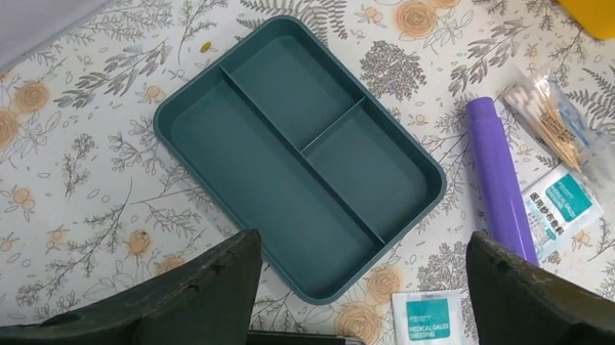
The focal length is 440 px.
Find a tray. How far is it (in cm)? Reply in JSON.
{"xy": [317, 173], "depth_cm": 37.1}
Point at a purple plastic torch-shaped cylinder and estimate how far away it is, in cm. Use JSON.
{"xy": [495, 166], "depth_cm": 37.1}
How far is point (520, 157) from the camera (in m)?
0.405
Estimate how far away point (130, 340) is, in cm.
6.9
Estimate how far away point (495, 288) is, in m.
0.114
